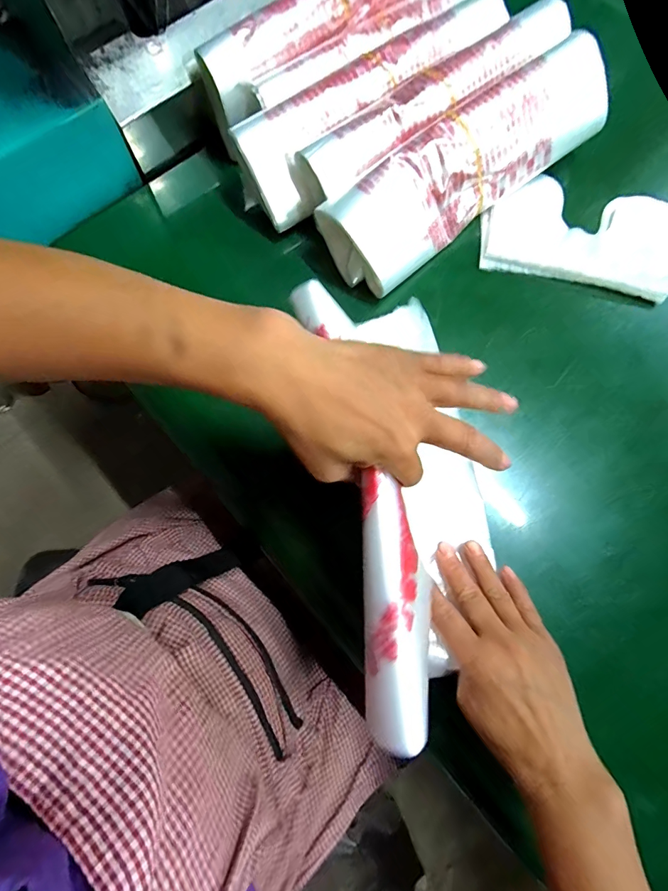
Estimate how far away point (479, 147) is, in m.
0.370
